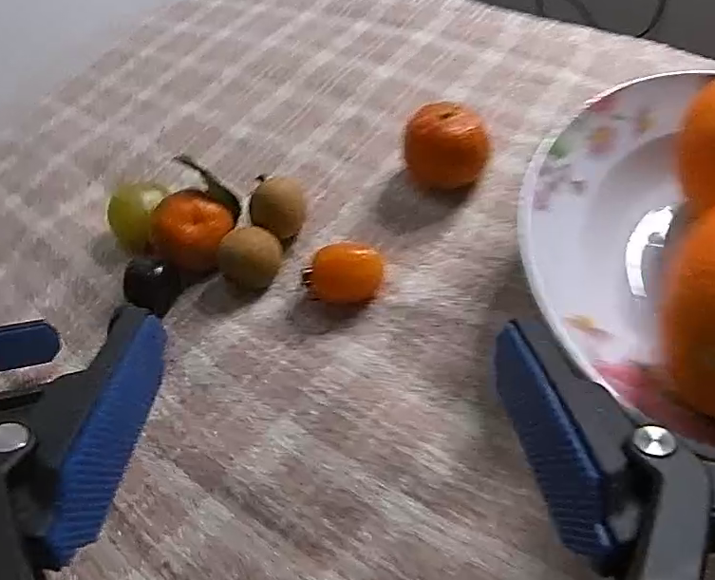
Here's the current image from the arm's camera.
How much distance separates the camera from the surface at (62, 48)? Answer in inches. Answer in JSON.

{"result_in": 16.3}

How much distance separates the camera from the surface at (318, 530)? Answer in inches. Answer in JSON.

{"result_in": 7.0}

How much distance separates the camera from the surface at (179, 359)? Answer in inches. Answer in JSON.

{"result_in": 9.0}

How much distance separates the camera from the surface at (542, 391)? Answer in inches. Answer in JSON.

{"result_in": 3.6}

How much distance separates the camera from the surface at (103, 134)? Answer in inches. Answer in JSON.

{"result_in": 13.4}

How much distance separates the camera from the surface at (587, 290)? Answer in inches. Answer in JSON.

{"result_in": 7.6}

